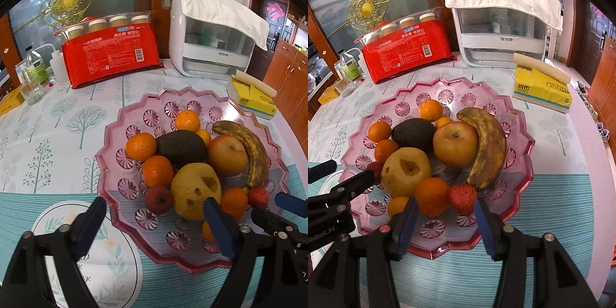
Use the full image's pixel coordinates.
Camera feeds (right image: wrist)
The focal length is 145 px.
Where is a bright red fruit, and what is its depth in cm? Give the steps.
Position in the image: (462, 198)
Endpoints: (458, 212), (466, 184)
Span in the image = √((466 - 458)² + (212 - 184)²) = 29 px
Actual span ≈ 3.0 cm
Depth = focal length · actual span / span in the image = 145 · 3.0 / 29 = 15.0 cm
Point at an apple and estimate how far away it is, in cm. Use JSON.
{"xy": [456, 147], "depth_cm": 17.5}
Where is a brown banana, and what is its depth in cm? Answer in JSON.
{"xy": [489, 147], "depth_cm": 15.8}
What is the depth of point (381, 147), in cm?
20.3
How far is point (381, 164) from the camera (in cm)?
20.0
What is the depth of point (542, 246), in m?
0.059
